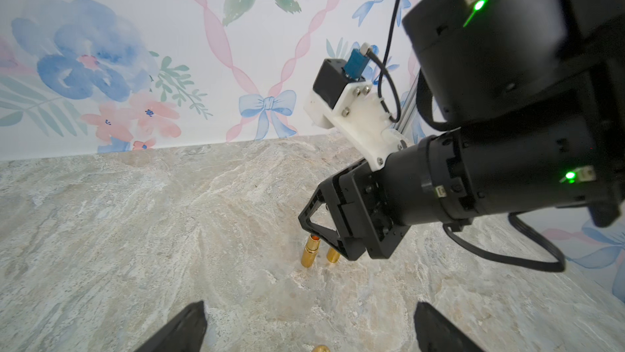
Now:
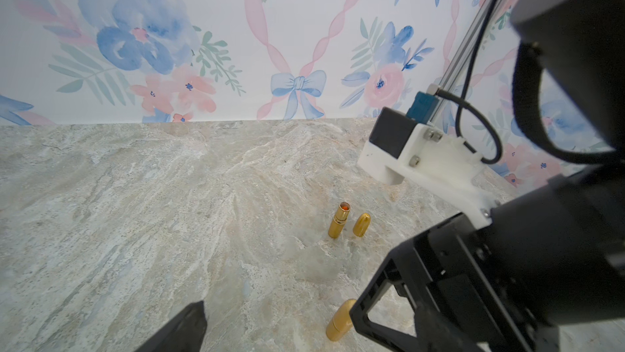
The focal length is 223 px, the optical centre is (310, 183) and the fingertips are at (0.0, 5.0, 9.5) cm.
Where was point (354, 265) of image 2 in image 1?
[328, 295]
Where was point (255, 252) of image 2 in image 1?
[222, 293]
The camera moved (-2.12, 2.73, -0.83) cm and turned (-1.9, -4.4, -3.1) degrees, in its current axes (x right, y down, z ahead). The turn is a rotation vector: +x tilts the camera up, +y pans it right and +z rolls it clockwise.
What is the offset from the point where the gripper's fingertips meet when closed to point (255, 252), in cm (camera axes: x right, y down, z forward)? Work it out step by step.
In image 1: (222, 293)
Lens distortion: small, but non-square pixels can throw off triangulation
Depth by eye ≈ 30.1 cm
Right of the camera ≈ -7.4 cm
Down from the camera ≈ 8.7 cm
Offset = (right, down, depth) - fingertips = (-7.4, 8.7, 30.1) - (0.0, 5.0, 9.5) = (-7.4, 3.7, 20.6) cm
Would closing now pinch that exact spot? no
